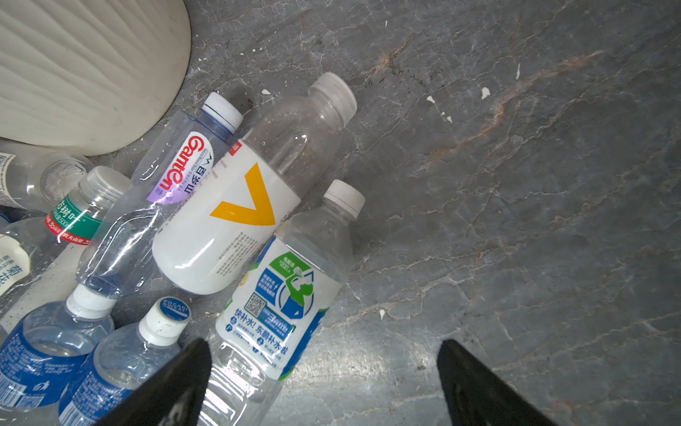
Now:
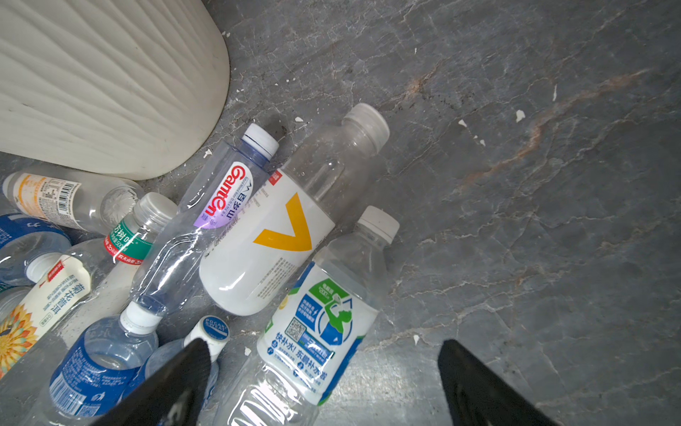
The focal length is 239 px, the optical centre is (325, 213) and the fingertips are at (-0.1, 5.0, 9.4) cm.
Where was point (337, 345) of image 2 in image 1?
[298, 319]
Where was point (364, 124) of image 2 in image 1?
[331, 94]
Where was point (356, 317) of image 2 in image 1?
[318, 290]
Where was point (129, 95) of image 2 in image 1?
[66, 52]
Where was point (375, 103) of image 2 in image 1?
[344, 77]
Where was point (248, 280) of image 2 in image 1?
[207, 257]
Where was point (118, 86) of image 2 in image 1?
[51, 39]
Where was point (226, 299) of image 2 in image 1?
[184, 278]
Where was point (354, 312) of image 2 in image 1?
[315, 285]
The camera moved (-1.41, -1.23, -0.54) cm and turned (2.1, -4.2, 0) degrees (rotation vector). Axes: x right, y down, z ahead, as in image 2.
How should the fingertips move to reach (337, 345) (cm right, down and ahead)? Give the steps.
Same point in image 1: (298, 319)
Lens distortion: small
With the camera's turn undone = (298, 319) rotated by (-2.1, 4.2, 0) degrees = (315, 329)
Disparity in x = 315 − 337 = -22 px
Pixels from centre = 315 − 325 = -10 px
Depth = (focal length × move right − pixels from centre × move ahead) ÷ disparity = (239 × (-1.41) − (-10) × (-0.54)) ÷ (-22) = (-336.99 − 5.4) ÷ (-22) = -342.39 ÷ (-22) = 15.6 cm
Right of the camera ≈ 0.8 cm
Down from the camera ≈ 8.1 cm
Offset = (right, down, depth) − fingertips = (0.8, 8.1, 15.6) − (-0.1, 5.0, 9.4) = (0.9, 3.1, 6.2) cm
Would the fingertips close on that exact spot? no
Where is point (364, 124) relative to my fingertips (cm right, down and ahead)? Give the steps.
Same point in image 1: (331, 94)
Lens distortion: small, but non-square pixels can throw off triangulation
Depth ≈ 19.2 cm
Right of the camera ≈ 3.1 cm
Down from the camera ≈ -6.7 cm
Offset = (right, down, depth) − fingertips = (3.1, -6.7, 19.2) − (-0.1, 5.0, 9.4) = (3.2, -11.7, 9.8) cm
Would the fingertips close on that exact spot? no
